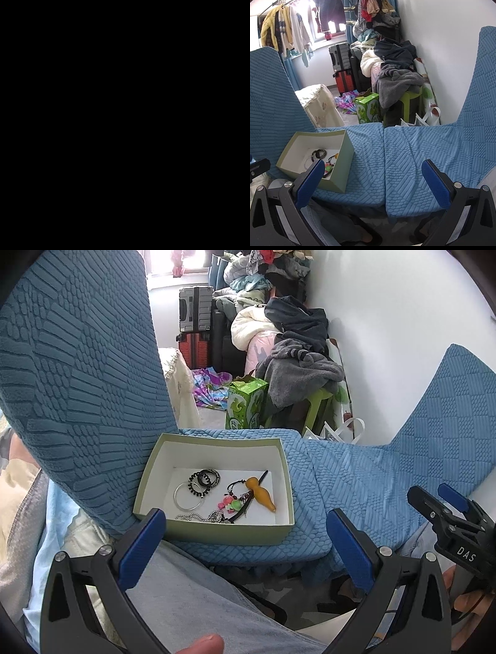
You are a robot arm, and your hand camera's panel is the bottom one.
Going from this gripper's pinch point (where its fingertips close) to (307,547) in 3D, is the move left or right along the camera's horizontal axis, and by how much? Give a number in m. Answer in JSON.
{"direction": "right", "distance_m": 0.121}

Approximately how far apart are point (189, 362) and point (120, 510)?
1505 millimetres

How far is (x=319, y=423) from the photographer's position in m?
0.86

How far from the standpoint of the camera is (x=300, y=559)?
31.3 cm

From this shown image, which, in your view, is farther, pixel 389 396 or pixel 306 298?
pixel 306 298

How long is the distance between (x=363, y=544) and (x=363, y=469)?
508 mm

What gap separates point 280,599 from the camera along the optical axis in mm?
646

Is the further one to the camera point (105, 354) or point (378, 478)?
point (378, 478)

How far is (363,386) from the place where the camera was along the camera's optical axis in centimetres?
78.0

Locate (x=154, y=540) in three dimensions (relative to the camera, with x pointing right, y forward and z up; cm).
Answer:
(-4.9, 8.7, -4.5)

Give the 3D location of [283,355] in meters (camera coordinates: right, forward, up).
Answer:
(0.165, 0.748, 0.438)

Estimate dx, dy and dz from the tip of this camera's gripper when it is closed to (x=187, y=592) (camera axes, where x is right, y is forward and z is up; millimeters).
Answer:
(-69, 46, -128)

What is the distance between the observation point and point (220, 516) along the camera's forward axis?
0.36 m

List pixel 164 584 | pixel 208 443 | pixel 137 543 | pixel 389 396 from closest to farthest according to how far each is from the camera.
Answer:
pixel 137 543
pixel 164 584
pixel 208 443
pixel 389 396

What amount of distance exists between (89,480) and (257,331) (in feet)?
3.65

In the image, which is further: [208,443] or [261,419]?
[261,419]

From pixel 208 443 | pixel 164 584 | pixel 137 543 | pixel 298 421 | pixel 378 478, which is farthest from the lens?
pixel 298 421

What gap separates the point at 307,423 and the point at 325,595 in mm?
826

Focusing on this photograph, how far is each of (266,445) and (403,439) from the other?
0.51 metres

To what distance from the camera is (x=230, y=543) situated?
1.031ft

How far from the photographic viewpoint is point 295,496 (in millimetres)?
404

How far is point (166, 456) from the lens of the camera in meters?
0.38

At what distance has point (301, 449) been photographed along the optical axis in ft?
1.62

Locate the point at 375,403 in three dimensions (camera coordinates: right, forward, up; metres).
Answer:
(0.610, 0.719, 0.241)

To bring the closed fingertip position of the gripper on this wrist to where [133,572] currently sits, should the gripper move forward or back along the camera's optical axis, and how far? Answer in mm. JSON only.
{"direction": "back", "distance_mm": 68}

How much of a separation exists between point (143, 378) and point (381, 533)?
60.3 cm

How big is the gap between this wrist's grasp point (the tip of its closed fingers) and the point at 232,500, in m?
0.25
